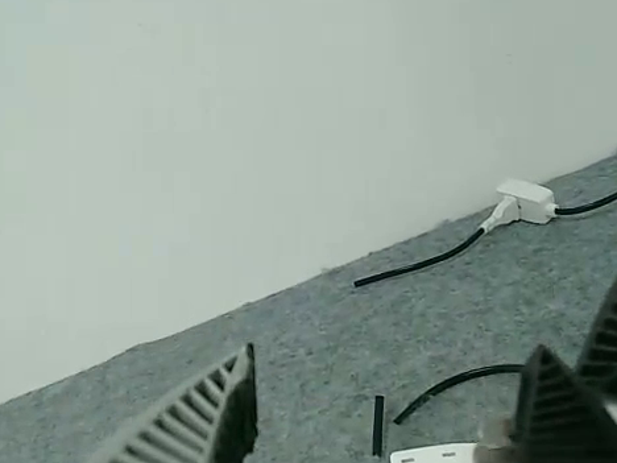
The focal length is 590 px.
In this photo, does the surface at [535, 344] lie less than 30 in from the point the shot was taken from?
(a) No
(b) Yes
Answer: b
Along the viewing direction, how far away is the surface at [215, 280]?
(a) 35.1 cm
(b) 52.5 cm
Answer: b
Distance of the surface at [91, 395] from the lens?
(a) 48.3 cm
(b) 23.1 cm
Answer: a
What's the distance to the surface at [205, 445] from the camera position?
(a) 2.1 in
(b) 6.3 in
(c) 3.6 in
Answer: c
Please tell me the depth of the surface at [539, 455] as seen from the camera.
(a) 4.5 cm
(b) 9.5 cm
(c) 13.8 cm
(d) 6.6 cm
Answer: b
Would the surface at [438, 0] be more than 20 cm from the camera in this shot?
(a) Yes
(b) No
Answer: a
